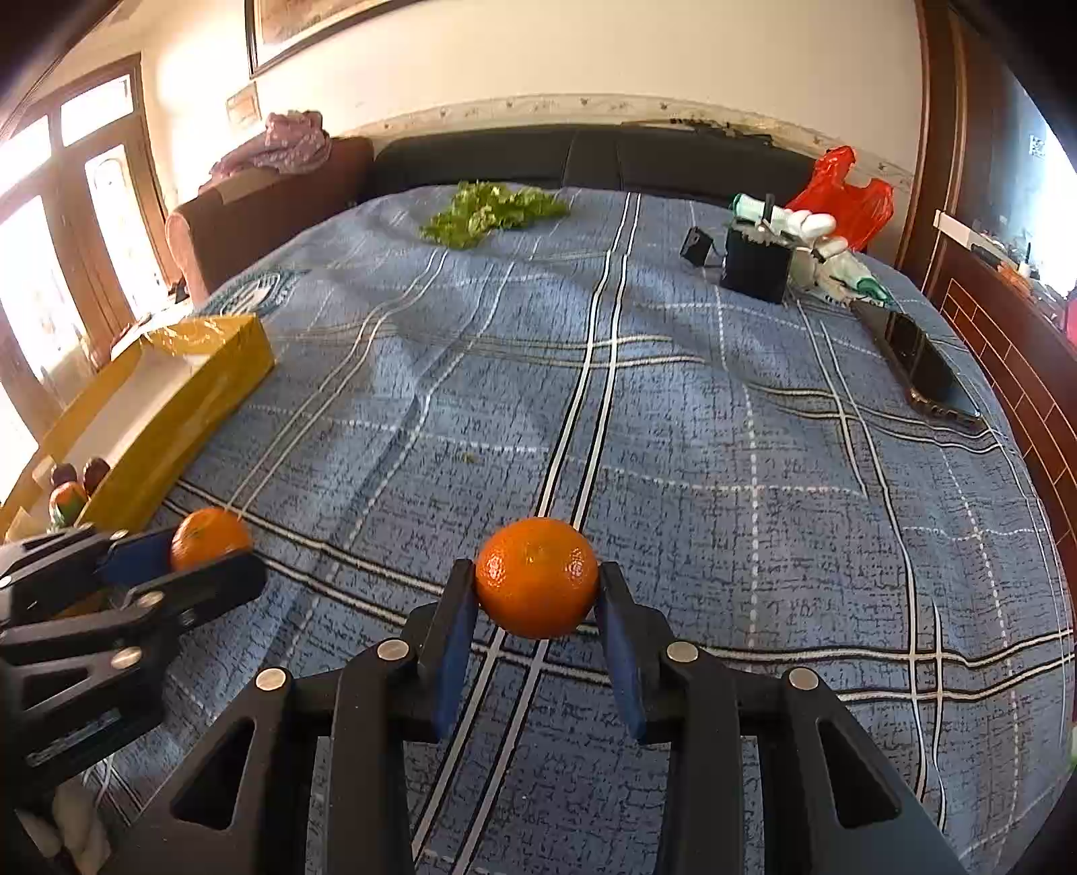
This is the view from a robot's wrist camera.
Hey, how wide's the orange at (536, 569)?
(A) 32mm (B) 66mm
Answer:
A
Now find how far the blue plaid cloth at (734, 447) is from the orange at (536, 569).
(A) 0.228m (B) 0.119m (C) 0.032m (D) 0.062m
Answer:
B
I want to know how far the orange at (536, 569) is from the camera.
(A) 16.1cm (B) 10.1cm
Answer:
B
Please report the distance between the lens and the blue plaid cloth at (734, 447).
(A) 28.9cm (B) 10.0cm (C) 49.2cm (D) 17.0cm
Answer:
D
